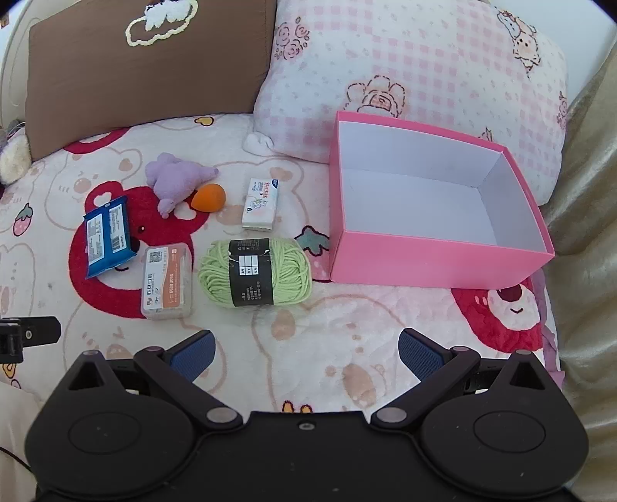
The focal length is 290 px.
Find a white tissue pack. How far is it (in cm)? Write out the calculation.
Position in the image: (261, 204)
Edge pixels: (244, 201), (276, 205)
Span in the image = √((276 - 244)² + (205 - 201)²) = 32 px
Real span ≈ 4.5 cm
Distance from the camera = focal length × real span / span in the image = 290 × 4.5 / 32 = 40.8 cm
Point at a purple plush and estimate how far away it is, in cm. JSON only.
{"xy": [176, 180], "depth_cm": 37.1}
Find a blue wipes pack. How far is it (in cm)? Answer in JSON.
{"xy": [108, 236], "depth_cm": 33.9}
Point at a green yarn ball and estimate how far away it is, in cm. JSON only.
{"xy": [255, 272], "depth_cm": 28.2}
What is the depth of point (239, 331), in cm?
31.6
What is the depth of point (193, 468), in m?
0.041
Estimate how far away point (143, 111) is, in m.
0.436
